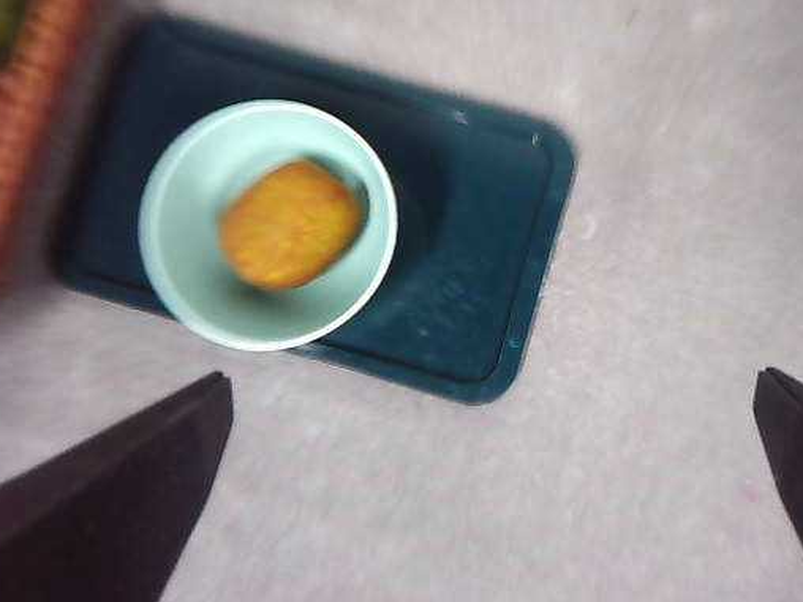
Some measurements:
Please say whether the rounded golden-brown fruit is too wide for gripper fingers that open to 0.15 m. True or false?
false
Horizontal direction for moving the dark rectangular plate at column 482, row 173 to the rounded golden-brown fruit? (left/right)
left
